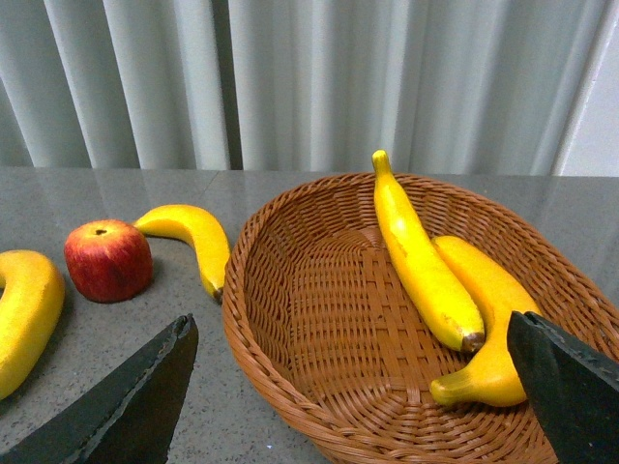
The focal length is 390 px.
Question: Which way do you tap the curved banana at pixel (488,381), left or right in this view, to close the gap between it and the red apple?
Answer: Left

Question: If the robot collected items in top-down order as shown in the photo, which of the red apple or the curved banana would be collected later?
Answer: The curved banana

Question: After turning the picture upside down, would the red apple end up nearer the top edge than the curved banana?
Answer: No

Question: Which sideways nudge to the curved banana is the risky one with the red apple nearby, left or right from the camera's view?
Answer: Left

